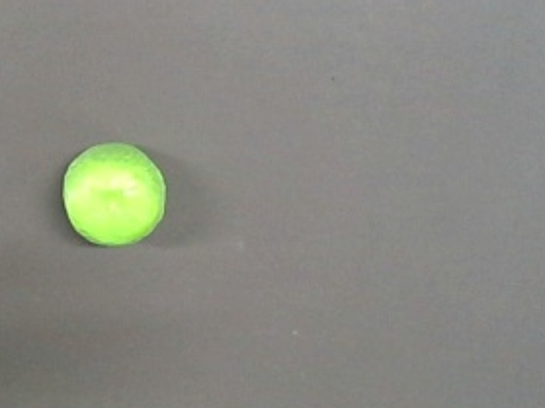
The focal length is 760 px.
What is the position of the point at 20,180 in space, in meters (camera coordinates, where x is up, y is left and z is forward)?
(0.018, 0.195, 0.565)

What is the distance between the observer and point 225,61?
57.2 centimetres

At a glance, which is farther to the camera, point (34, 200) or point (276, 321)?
point (276, 321)

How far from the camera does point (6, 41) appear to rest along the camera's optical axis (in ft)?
1.779

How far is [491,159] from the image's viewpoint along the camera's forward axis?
620 millimetres

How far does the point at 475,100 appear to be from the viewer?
609 millimetres

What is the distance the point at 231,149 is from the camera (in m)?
0.586

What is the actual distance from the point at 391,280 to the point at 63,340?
0.877 feet

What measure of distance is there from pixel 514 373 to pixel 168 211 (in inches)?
12.33

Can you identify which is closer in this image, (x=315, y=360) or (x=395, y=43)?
(x=395, y=43)

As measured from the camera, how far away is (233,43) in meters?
0.570

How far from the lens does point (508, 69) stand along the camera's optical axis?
1.994ft

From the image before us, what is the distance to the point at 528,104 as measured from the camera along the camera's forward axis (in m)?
0.616

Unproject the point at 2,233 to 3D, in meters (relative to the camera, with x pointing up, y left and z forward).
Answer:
(-0.023, 0.212, 0.571)

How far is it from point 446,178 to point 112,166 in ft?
0.871

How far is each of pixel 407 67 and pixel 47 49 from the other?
27.2cm

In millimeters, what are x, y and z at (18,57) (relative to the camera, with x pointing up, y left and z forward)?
(111, 191, 546)

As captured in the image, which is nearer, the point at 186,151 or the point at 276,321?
the point at 186,151

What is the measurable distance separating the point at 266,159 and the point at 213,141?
4.3cm

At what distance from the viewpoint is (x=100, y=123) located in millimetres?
566

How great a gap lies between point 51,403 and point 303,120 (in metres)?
0.307
